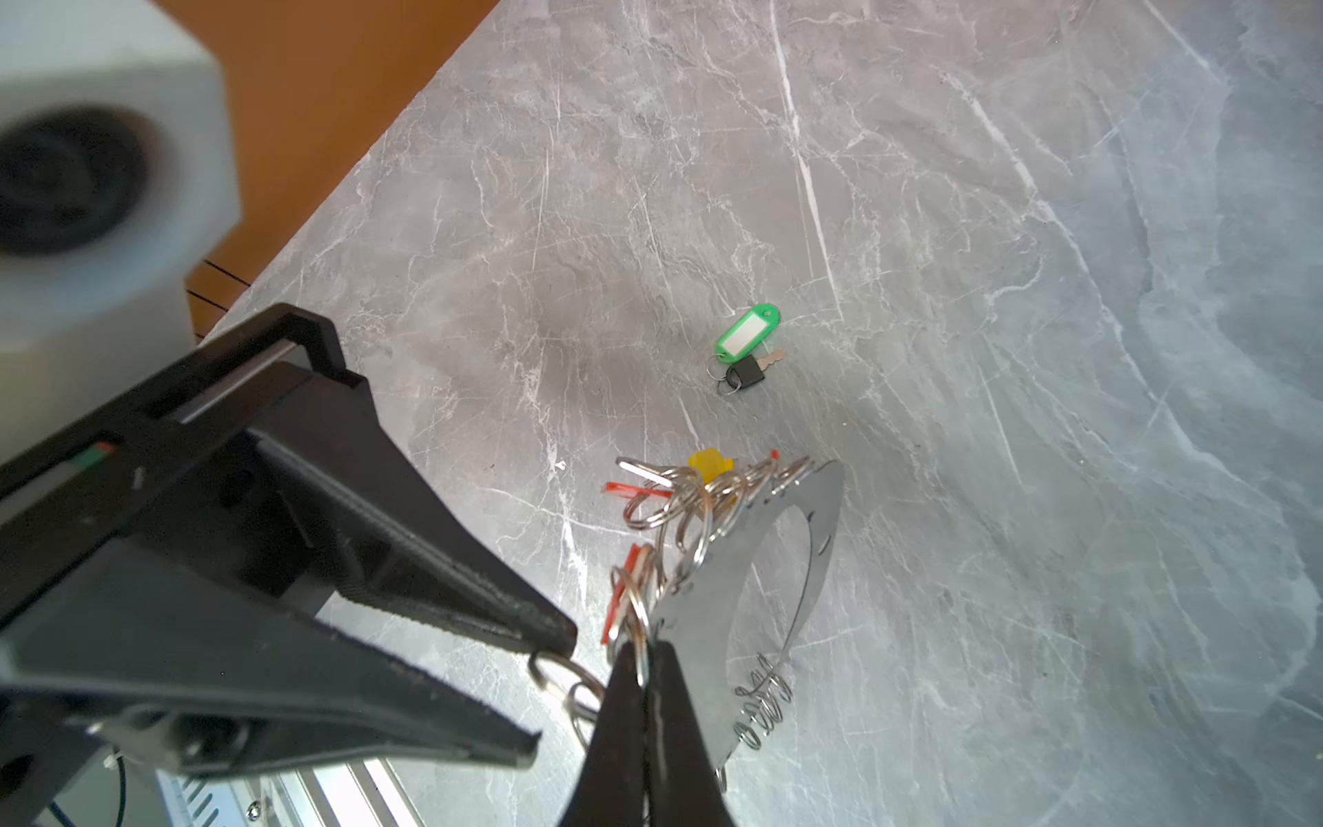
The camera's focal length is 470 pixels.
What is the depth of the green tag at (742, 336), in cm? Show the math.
Actual size ≈ 5.0 cm
Edges: (719, 359), (774, 307)
Size in pixels = √((774 − 719)² + (359 − 307)²) = 76 px
Depth = focal length × actual size / size in pixels = 470 × 5.0 / 76 = 30.9 cm
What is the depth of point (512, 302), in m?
0.37
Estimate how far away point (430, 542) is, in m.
0.10
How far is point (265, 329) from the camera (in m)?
0.12
